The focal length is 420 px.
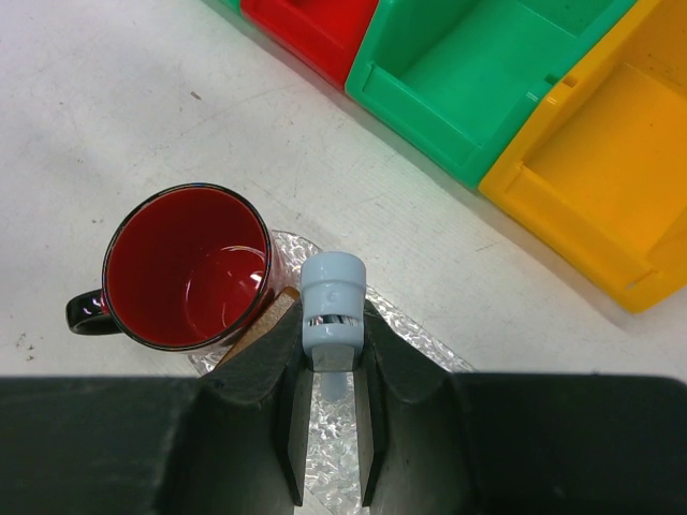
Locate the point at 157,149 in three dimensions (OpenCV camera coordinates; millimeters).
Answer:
(-149, -86, 341)

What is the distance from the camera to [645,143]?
0.295 metres

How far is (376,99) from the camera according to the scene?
29.5 centimetres

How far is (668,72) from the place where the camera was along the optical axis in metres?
0.298

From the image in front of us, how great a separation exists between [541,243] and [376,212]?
11.4 cm

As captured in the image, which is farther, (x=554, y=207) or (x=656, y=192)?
(x=656, y=192)

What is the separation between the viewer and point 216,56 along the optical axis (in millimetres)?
365

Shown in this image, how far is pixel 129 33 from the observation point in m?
0.384

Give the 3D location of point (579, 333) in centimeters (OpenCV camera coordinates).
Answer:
(15.1, 4.9, 26.5)

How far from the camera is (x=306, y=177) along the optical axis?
0.319 metres

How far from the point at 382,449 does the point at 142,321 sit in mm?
201

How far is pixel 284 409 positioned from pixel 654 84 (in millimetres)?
372

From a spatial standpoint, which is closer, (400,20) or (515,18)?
(400,20)

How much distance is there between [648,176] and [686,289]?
7.9 centimetres

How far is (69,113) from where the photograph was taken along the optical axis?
1.190ft

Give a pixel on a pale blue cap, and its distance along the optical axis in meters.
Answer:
(331,293), 0.089 meters

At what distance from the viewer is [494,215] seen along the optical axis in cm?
29.5

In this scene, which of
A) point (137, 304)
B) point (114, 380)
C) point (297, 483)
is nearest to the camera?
point (114, 380)
